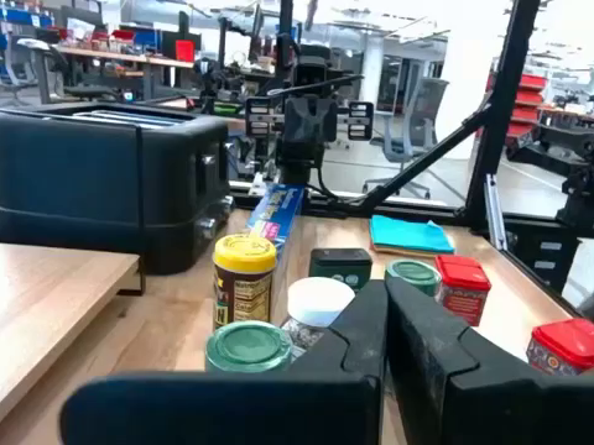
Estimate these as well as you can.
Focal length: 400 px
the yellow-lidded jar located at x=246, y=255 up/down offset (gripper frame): down by 2.9 inches
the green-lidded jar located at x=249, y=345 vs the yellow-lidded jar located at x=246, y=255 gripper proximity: green-lidded jar
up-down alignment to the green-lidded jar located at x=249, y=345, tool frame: down by 3.1 inches
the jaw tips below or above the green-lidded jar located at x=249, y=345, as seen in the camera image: above
